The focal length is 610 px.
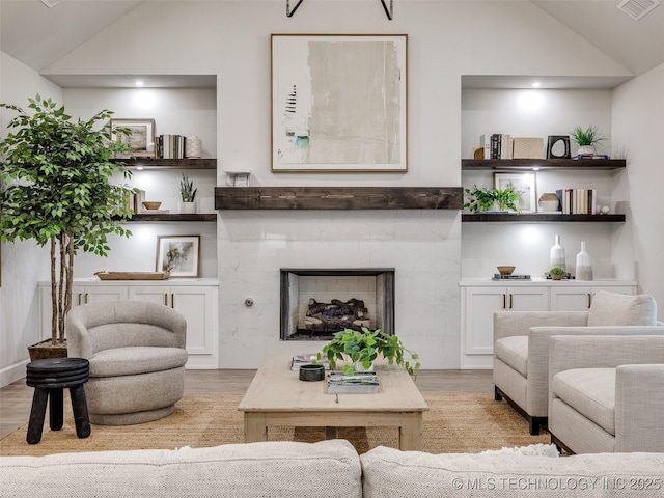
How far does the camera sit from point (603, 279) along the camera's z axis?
5.79 metres

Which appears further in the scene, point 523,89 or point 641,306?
point 523,89

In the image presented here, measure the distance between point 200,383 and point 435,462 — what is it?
162 inches

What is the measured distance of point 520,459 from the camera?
3.60 feet

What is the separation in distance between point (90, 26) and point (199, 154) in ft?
4.62

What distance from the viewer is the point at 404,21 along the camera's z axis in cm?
551

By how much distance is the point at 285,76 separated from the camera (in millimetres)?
5457

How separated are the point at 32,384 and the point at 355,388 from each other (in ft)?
5.87

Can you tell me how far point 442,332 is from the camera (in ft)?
18.1

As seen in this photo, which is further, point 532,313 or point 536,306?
point 536,306

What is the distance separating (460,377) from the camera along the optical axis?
17.0 feet

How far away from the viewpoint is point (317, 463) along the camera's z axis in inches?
42.3

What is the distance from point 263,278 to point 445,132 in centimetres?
211

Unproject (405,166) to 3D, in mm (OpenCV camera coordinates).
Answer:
(656, -740, 5480)

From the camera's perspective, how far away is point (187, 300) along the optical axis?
547 cm

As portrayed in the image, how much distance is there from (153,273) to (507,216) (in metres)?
3.28

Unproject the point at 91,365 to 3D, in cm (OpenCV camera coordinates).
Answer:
(-143, 69, 363)

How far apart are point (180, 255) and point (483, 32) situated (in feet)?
11.6

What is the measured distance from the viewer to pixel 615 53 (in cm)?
540

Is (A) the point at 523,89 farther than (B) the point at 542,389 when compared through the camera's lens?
Yes

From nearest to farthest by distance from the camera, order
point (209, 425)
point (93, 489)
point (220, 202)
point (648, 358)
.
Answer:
point (93, 489), point (648, 358), point (209, 425), point (220, 202)

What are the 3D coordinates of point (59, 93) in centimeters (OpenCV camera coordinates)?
(-261, -148, 585)

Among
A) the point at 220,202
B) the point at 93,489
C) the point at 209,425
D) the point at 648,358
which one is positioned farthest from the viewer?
the point at 220,202
